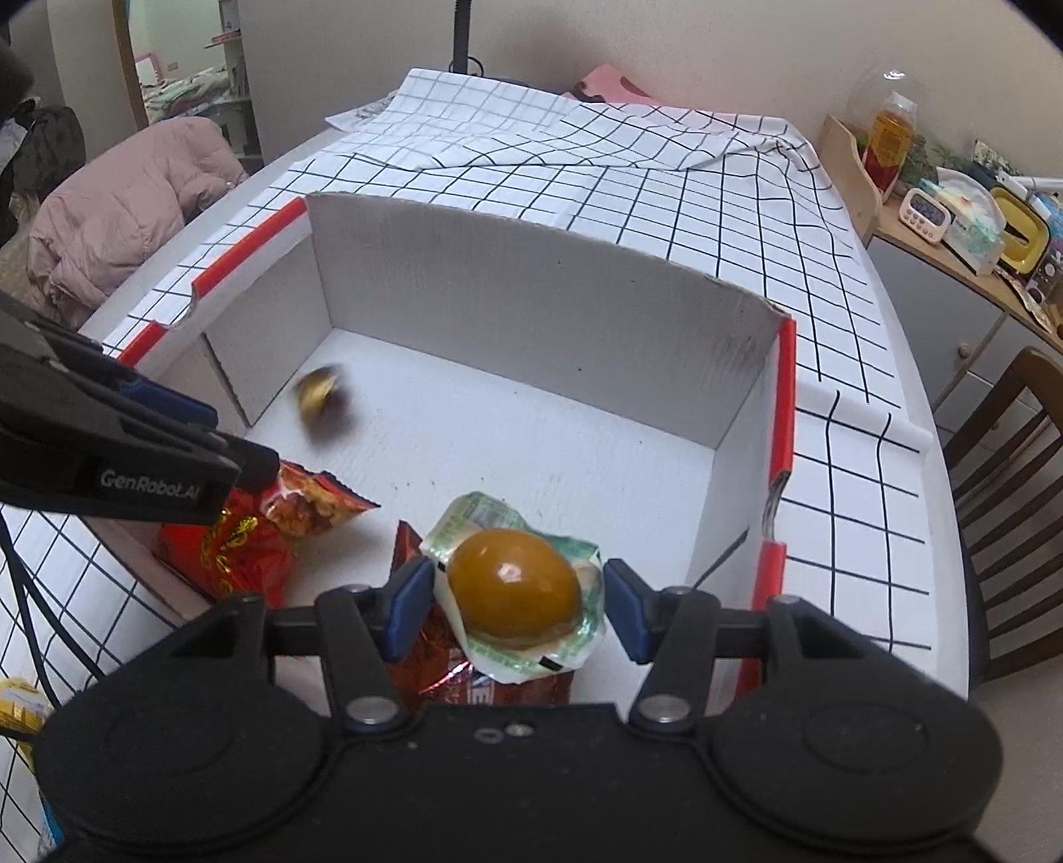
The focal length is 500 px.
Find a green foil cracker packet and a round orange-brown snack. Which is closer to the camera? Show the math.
Green foil cracker packet: pixel (478, 510), depth ≈ 15.3 cm
Round orange-brown snack: pixel (515, 591), depth ≈ 12.9 cm
Compare the depths: 12.9 < 15.3
Answer: round orange-brown snack
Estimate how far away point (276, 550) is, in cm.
19.1
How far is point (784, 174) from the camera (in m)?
0.515
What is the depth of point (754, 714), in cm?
5.2
